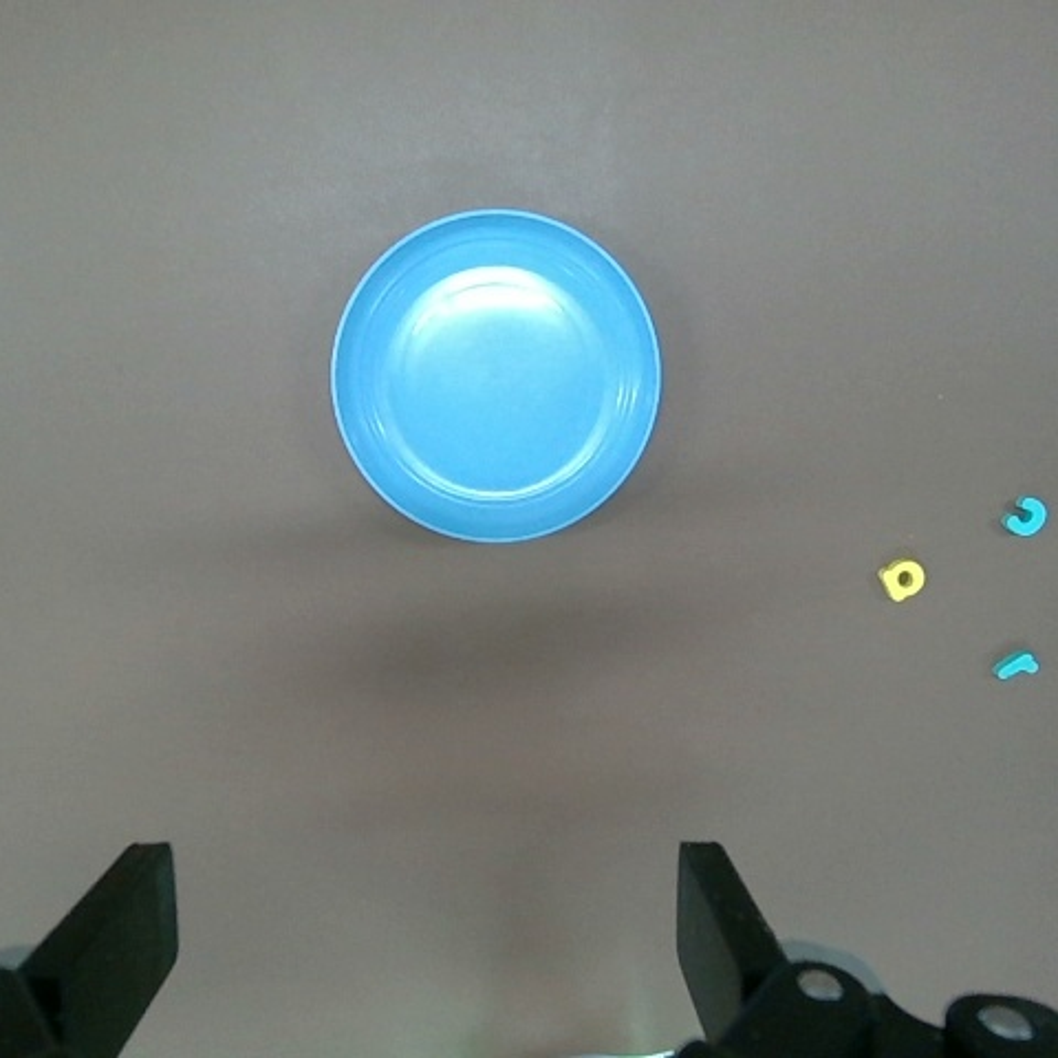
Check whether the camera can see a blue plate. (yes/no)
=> Yes
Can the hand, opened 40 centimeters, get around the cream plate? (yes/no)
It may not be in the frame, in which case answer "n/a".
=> n/a
